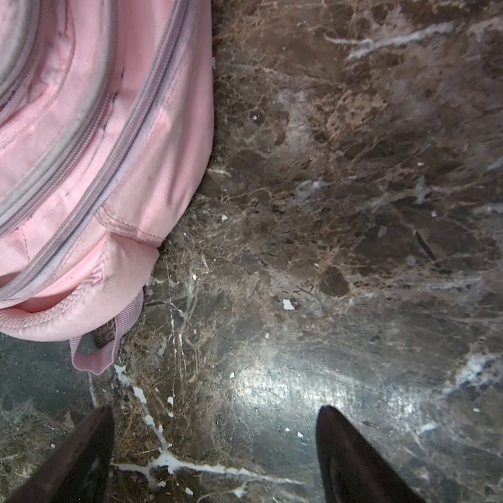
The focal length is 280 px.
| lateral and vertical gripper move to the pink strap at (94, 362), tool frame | Left by 0.09 m, then down by 0.08 m |
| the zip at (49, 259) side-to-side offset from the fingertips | Left by 0.10 m |
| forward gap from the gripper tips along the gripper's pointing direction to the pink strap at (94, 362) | 0.11 m |
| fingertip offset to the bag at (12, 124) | Left by 0.11 m, then up by 0.08 m, then forward by 0.11 m |
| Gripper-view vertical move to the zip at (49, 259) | Up |
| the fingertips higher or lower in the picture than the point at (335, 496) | Higher |
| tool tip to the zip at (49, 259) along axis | 0.09 m |
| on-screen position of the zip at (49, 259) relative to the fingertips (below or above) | Above |
